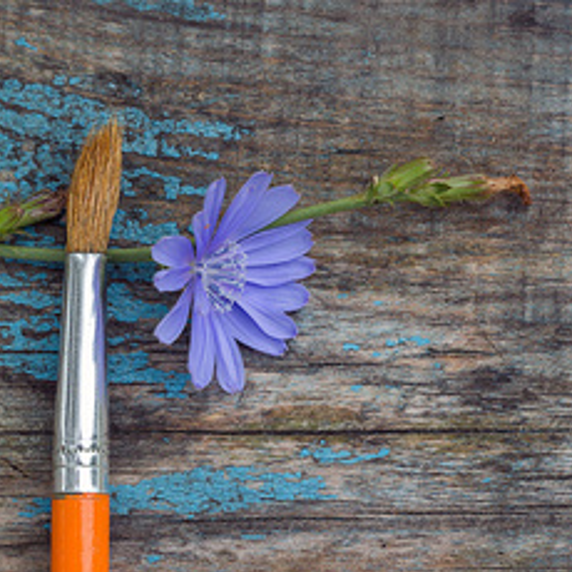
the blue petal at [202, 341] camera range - 198mm.
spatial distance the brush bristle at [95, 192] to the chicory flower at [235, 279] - 26mm.
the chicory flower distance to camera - 197mm.
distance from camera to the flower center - 196mm.
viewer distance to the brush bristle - 195mm.
